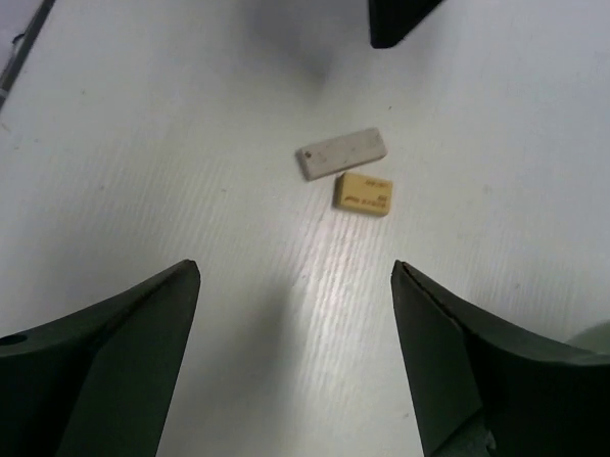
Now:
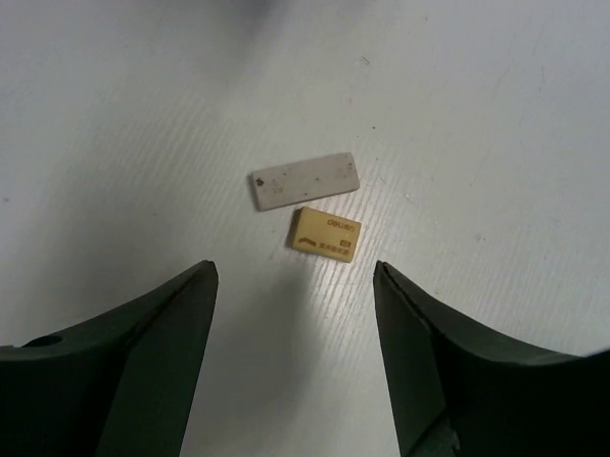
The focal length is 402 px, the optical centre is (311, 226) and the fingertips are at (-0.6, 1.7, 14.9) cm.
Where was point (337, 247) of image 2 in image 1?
[376, 202]
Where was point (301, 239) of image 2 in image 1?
[347, 198]
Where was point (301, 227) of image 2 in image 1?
[345, 188]
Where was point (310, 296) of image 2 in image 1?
[355, 249]
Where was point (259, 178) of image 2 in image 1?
[307, 152]
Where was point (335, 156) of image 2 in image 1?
[365, 131]
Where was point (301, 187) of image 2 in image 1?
[341, 156]
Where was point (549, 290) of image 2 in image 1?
[550, 229]
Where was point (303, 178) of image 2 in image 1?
[342, 149]
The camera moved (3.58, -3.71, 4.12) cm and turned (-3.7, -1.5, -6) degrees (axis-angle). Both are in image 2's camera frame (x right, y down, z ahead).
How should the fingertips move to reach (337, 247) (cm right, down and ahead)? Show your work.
Match in image 1: (376, 202)
Lens distortion: small
Without the rotation = (376, 202) rotated by (3.7, 1.5, 6) degrees = (391, 183)
Shift in y = 183 - 247 = -64 px
Pixels from centre = 183 - 226 = -43 px
Depth = (focal length * move down - pixels from centre * move ahead) / shift = (402 * (-3.71) - (-43) * 4.12) / (-64) = (-1491.42 - (-177.16)) / (-64) = -1314.26 / (-64) = 20.5 cm
Right of the camera = (x - centre x) * depth / focal length = (337 - 311) * 20.5 / 402 = 1.3 cm
Down from the camera = (y - centre y) * depth / focal length = (247 - 226) * 20.5 / 402 = 1.1 cm
From the fingertips = (right, down, depth) - fingertips = (1.3, 1.1, 20.5) - (-0.6, 1.7, 14.9) = (1.9, -0.6, 5.6) cm
If I closed now, would that point be between the fingertips? no
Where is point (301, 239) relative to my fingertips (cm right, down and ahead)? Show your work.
Match in image 1: (347, 198)
Lens distortion: small
Without the rotation = (347, 198) rotated by (3.7, 1.5, 6) degrees = (362, 176)
Shift in y = 176 - 239 = -63 px
Pixels from centre = 176 - 226 = -50 px
Depth = (focal length * move down - pixels from centre * move ahead) / shift = (402 * (-3.71) - (-50) * 4.12) / (-63) = (-1491.42 - (-206)) / (-63) = -1285.42 / (-63) = 20.4 cm
Right of the camera = (x - centre x) * depth / focal length = (301 - 311) * 20.4 / 402 = -0.5 cm
Down from the camera = (y - centre y) * depth / focal length = (239 - 226) * 20.4 / 402 = 0.7 cm
From the fingertips = (right, down, depth) - fingertips = (-0.5, 0.7, 20.4) - (-0.6, 1.7, 14.9) = (0.1, -1.0, 5.5) cm
If I closed now, would that point be between the fingertips? no
